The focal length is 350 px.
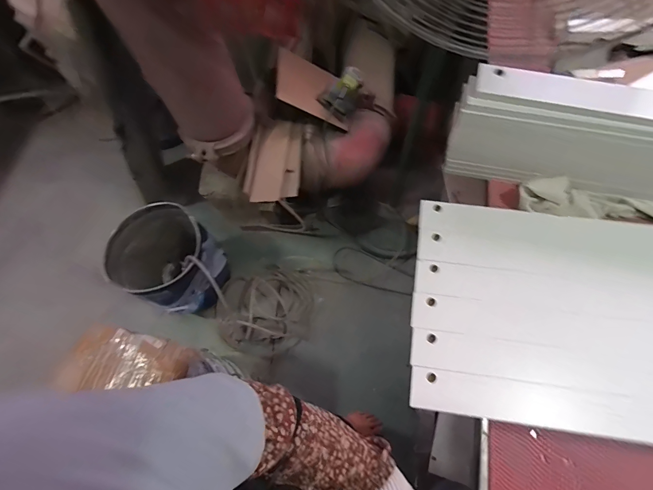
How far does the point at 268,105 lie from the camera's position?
1.108m

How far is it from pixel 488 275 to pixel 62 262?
168.5 centimetres

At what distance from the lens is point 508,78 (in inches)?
20.49

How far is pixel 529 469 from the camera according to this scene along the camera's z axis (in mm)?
457

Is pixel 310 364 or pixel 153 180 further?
pixel 153 180

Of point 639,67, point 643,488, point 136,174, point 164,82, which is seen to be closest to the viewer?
point 643,488

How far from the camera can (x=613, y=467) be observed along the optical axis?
0.439m

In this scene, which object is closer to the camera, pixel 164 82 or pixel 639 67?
pixel 639 67

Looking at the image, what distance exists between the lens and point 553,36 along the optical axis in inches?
25.47

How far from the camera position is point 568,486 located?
437 millimetres

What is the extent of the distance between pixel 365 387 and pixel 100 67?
4.063 ft

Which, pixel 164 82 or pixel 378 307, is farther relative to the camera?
pixel 378 307

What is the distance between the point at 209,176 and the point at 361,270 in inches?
26.10

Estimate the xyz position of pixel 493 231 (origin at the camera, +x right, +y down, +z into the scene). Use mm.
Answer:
(300, -22, 605)

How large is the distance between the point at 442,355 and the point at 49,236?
1729mm

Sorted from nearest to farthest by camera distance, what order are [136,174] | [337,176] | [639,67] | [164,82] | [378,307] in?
[639,67] < [164,82] < [337,176] < [378,307] < [136,174]

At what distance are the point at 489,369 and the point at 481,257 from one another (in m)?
0.189

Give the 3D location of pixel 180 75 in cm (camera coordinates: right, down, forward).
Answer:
(-37.9, -43.8, 96.4)

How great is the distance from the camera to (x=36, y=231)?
1553 mm

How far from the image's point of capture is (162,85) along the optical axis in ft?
3.232

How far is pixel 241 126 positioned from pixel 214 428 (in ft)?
3.217

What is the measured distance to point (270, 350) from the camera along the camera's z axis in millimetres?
1265

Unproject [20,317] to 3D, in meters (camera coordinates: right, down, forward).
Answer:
(-1.251, 0.308, 1.467)
